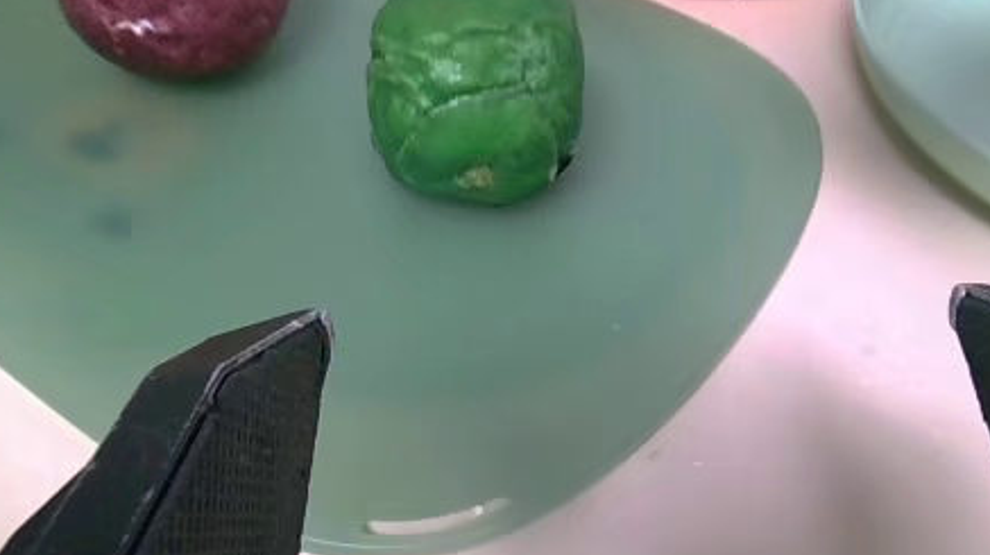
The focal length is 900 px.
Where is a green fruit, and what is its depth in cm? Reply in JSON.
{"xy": [479, 66], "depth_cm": 19.4}
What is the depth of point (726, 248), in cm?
21.8
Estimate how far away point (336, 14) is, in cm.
28.0
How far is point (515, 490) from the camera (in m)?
0.169
